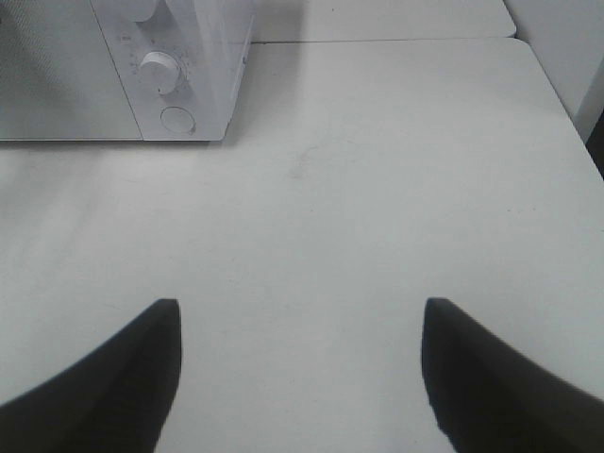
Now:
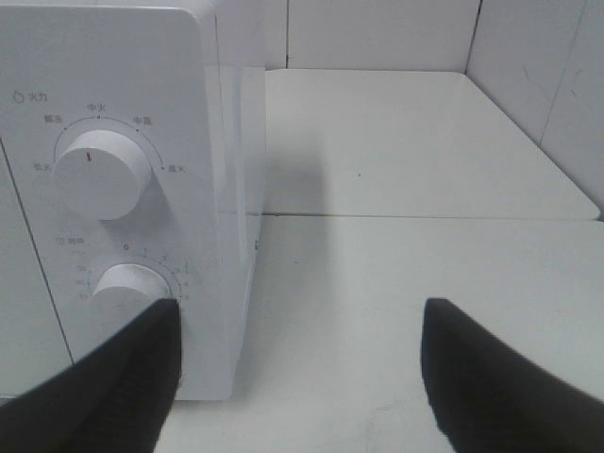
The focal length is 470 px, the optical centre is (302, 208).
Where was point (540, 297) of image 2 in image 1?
[439, 89]
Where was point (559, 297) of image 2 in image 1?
[452, 89]
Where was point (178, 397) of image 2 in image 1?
[194, 138]
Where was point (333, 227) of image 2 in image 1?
[304, 50]
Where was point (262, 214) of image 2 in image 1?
[252, 41]
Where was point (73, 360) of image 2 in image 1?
[134, 115]
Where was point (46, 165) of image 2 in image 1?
out of view
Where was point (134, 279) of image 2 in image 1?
[159, 58]
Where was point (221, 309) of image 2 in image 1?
[209, 79]
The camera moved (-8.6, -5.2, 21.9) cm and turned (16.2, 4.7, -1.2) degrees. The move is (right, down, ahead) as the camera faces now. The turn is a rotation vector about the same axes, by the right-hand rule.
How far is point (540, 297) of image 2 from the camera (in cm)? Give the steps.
In image 1: (439, 89)
Lens distortion: small
With the camera's turn undone = (439, 89) rotated by (-16.2, -4.7, 1.2) degrees = (396, 228)
Shift in x = 396 − 540 = -144 px
Pixels from centre = 396 − 302 = 94 px
Depth = (focal length × move right − pixels from centre × move ahead) / shift = (470 × (-8.6) − 94 × 21.9) / (-144) = (-4042 − 2058.6) / (-144) = -6100.6 / (-144) = 42.4 cm
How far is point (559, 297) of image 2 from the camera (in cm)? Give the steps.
In image 1: (452, 89)
Lens distortion: small
With the camera's turn undone = (452, 89) rotated by (-16.2, -4.7, 1.2) degrees = (408, 228)
Shift in x = 408 − 559 = -151 px
Pixels from centre = 408 − 302 = 106 px
Depth = (focal length × move right − pixels from centre × move ahead) / shift = (470 × (-8.6) − 106 × 21.9) / (-151) = (-4042 − 2321.4) / (-151) = -6363.4 / (-151) = 42.1 cm
